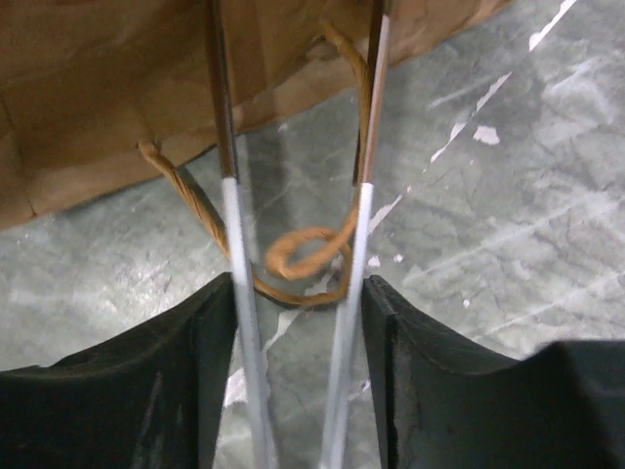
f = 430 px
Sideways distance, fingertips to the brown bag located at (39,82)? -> Left 3.8 inches
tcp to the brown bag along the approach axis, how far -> 2.3 inches
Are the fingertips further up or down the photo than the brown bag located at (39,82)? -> Down
